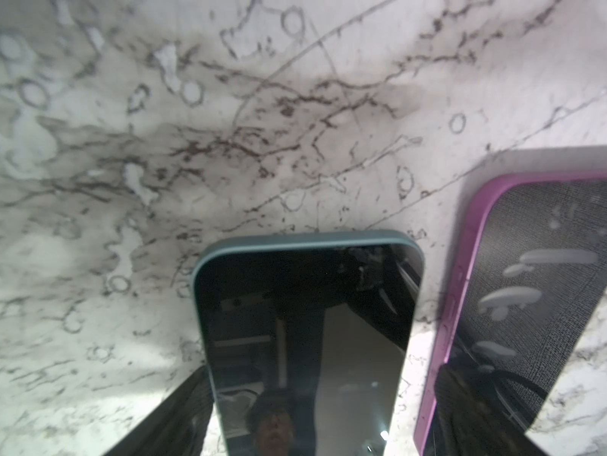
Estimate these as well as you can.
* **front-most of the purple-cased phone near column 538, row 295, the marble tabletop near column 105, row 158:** the marble tabletop
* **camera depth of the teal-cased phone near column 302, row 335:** 8.6 centimetres
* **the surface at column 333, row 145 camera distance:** 7.3 centimetres
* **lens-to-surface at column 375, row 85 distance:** 6.8 centimetres
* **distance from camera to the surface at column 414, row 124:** 7.3 centimetres
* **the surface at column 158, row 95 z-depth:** 6.4 centimetres
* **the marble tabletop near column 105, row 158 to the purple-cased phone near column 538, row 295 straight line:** 14.9 centimetres
